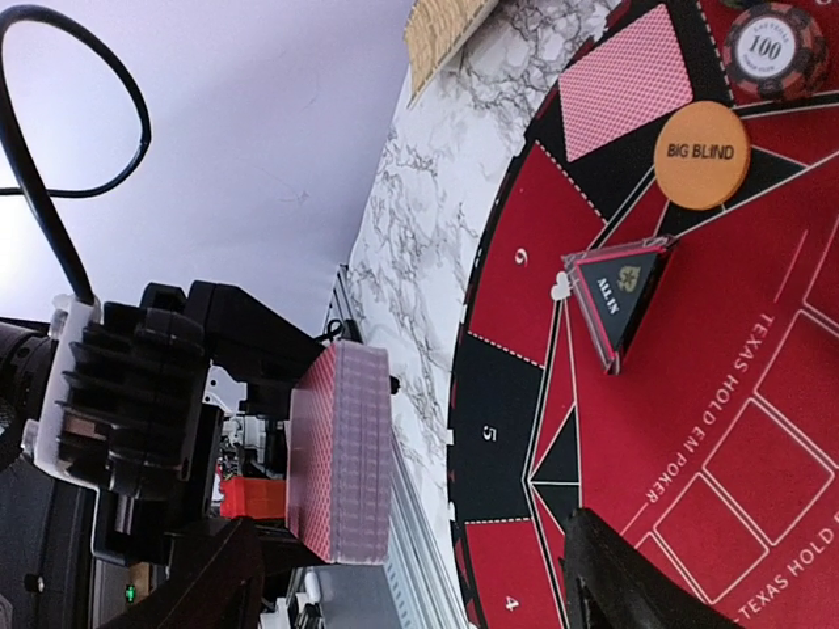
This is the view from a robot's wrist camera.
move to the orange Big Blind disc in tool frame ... right: 12 cm, then up: 8 cm, then forward: 10 cm
